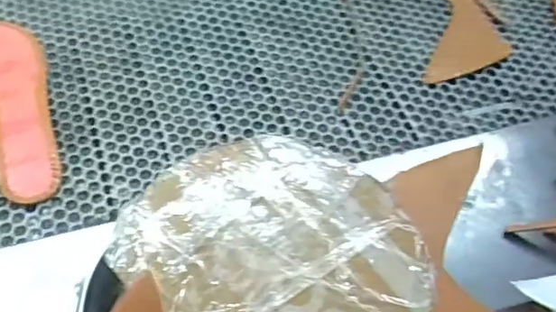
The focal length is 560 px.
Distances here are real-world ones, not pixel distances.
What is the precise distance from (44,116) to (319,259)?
0.328m

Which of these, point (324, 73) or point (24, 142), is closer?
point (24, 142)

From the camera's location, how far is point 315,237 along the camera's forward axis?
42.2 cm

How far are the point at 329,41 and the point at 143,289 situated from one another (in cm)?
50.8

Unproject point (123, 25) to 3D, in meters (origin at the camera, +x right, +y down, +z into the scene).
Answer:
(-0.185, -0.154, 0.666)

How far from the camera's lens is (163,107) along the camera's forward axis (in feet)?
1.980

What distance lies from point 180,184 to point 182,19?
0.311 metres

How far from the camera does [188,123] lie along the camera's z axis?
23.43 inches

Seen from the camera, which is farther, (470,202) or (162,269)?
(470,202)

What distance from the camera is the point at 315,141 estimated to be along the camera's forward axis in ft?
1.969

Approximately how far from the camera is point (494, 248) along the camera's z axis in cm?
51.8

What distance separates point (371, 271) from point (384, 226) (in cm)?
3.8

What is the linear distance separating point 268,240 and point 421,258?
11.4cm

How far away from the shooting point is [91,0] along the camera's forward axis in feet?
2.254

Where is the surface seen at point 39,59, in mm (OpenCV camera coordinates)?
(-264, -106, 607)

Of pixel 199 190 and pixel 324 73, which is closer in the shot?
pixel 199 190

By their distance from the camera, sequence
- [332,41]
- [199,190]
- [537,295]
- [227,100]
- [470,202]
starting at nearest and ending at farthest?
[199,190] < [537,295] < [470,202] < [227,100] < [332,41]

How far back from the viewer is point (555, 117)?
0.618 metres

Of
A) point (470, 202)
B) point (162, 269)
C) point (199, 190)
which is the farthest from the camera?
point (470, 202)

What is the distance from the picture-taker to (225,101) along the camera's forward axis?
618mm

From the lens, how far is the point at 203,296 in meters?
0.387

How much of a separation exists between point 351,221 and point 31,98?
1.186 feet

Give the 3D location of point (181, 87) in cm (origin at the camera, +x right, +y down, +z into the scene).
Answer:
(-10.8, -7.6, 62.2)
